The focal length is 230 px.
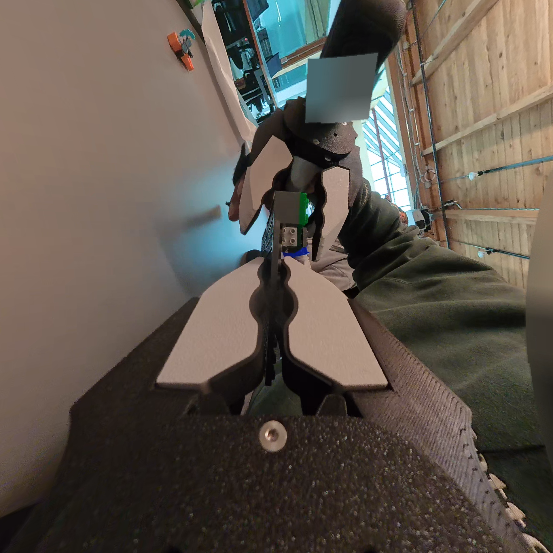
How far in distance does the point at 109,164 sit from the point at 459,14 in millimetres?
5404

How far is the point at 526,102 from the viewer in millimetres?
2371

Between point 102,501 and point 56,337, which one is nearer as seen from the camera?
point 102,501

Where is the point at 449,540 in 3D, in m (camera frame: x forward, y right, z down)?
(0.037, 0.028, 0.042)

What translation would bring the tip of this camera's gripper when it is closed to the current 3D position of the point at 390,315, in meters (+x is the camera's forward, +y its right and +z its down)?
(0.141, 0.141, 0.057)

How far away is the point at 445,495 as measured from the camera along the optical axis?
0.137 feet

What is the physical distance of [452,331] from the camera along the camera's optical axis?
0.806 ft

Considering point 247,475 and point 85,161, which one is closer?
point 247,475

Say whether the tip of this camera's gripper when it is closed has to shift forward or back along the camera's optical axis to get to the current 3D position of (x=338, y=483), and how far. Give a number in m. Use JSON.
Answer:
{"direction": "back", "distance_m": 0.101}

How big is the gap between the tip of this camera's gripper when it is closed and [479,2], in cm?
454.9

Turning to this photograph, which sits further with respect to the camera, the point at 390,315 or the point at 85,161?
the point at 390,315

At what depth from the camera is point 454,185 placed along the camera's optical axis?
430.1 cm

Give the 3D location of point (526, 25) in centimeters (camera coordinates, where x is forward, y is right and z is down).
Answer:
(245.1, 263.6, -265.4)

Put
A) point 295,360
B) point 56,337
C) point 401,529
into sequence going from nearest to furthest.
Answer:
point 401,529 → point 295,360 → point 56,337

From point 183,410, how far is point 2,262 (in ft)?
0.32

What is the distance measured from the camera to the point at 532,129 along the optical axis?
104.83 inches

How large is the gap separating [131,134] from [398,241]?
37.8 cm

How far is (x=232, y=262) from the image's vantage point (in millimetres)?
306

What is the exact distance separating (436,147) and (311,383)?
5.37 meters

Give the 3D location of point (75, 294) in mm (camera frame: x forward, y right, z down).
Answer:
(111, -96, 9)

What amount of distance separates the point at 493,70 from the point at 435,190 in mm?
2038

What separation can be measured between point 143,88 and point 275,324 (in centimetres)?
25.4

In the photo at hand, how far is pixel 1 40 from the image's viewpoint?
0.362 ft

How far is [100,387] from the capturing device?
0.202 ft

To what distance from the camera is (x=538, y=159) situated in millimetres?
2670

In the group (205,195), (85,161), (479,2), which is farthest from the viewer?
(479,2)

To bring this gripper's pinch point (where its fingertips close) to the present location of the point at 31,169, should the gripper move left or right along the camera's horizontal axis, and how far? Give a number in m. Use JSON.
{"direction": "left", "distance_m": 0.113}
